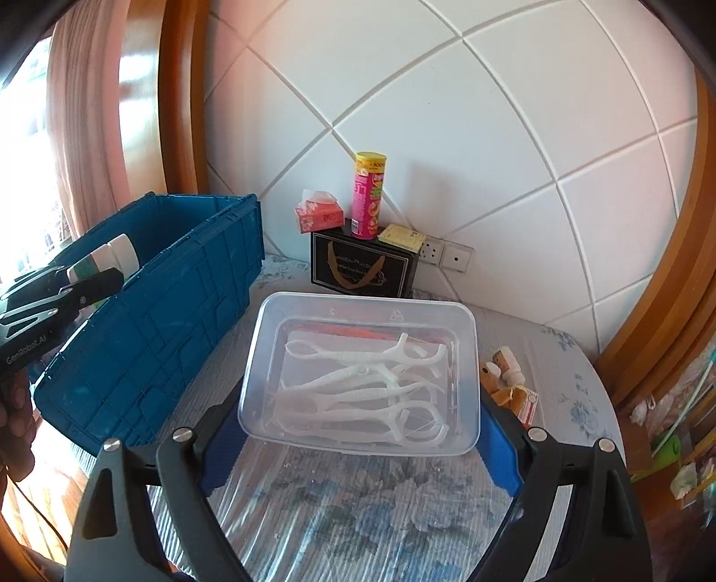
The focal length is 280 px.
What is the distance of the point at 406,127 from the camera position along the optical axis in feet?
1.87

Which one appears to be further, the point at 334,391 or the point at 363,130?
the point at 363,130

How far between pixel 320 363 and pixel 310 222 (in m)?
0.61

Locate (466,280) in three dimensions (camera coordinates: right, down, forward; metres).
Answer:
(0.325, -0.067, 0.774)

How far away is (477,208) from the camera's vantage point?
0.64 meters

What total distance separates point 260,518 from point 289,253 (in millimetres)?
796

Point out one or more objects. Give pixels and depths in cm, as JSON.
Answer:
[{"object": "small bottle", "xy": [508, 365], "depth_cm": 57.3}, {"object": "black gift box", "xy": [363, 269], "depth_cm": 70.5}, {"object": "tissue pack", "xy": [318, 215], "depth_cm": 65.7}, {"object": "pink can", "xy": [367, 197], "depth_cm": 59.6}]

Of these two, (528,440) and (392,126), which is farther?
(392,126)

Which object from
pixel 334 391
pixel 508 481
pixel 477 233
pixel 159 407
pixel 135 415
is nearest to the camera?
pixel 508 481

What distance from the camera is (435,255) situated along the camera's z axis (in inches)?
29.75

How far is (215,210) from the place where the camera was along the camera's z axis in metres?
0.58

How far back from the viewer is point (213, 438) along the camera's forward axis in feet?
0.23

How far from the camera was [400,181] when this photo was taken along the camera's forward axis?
2.184ft

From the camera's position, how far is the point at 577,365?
2.079ft

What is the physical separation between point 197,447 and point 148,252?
32.16 inches

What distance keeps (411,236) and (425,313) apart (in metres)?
0.62

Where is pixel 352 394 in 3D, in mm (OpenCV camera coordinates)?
(-2, 32, 93)

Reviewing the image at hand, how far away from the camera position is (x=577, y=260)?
1.977ft
